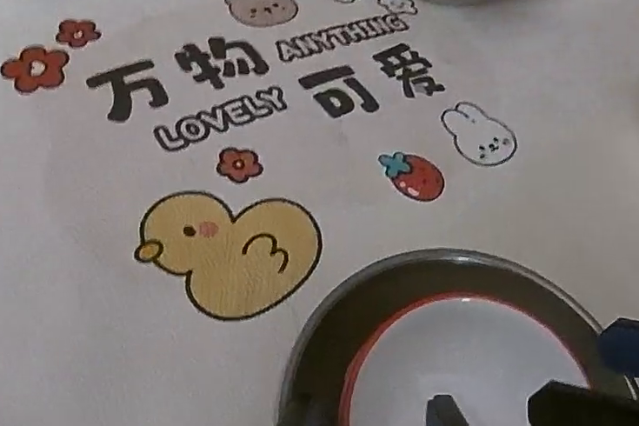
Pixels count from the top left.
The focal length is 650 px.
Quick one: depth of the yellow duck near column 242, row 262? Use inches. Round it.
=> 10 in
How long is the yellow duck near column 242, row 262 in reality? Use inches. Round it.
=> 3 in
